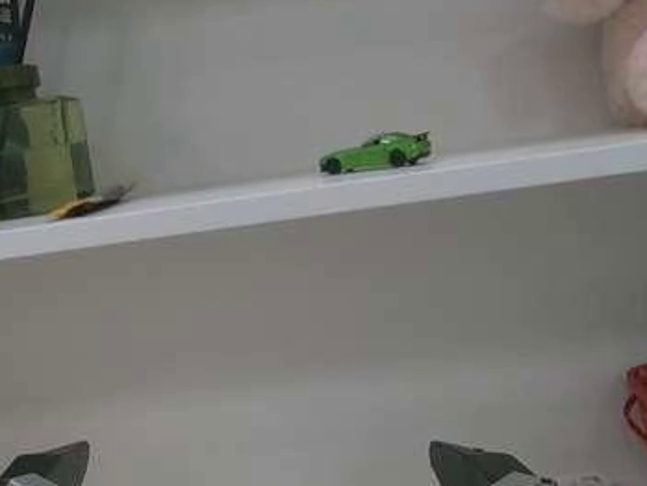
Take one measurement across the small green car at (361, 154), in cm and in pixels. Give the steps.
Real size ≈ 8.0 cm
Opposite edges: (320, 160), (430, 145)
Apparent size = √((430 − 320)² + (160 − 145)²) = 111 px
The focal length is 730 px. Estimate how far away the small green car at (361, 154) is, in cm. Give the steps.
Depth = focal length × real size ÷ apparent size = 730 × 8.0 ÷ 111 = 52.6 cm
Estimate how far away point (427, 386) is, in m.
0.73
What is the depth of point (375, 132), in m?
0.68
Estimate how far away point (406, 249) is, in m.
0.70
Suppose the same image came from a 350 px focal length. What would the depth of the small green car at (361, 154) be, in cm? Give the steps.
Depth = focal length × real size ÷ apparent size = 350 × 8.0 ÷ 111 = 25.2 cm
